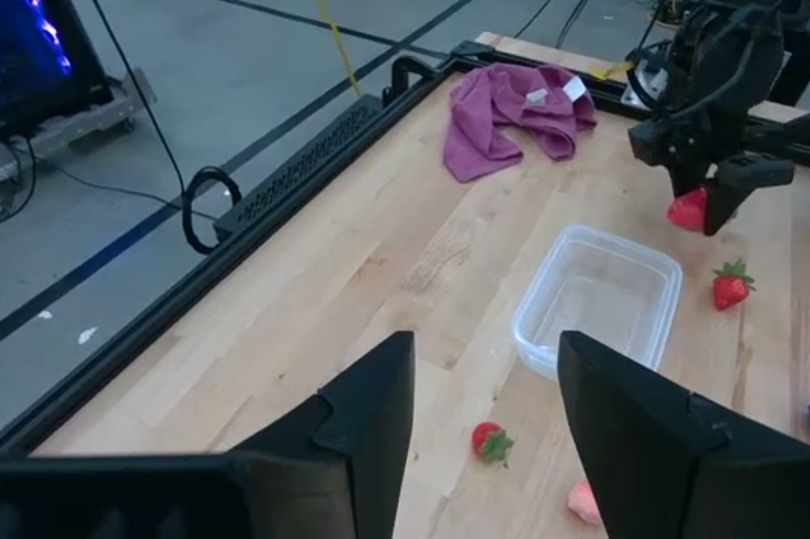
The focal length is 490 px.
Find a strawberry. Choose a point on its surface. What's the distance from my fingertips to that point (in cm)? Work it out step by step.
Where the fingertips would meet: pixel (492, 357), depth ≈ 11.0 cm
Strawberry: pixel (733, 283), depth ≈ 48.5 cm
Ahead = object depth - fingertip depth = 48.5 - 11.0 = 37.5 cm
Right of the fingertips ≈ 27.6 cm
Down from the fingertips ≈ -0.8 cm
Total distance = sqrt(ahead^2 + right^2 + down^2) = sqrt(37.5^2 + 27.6^2 + (-0.8)^2) = 46.6 cm
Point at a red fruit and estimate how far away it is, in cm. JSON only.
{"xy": [686, 212], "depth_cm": 52.5}
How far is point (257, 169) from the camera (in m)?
1.985
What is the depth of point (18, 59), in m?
1.769
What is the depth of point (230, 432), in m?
0.390
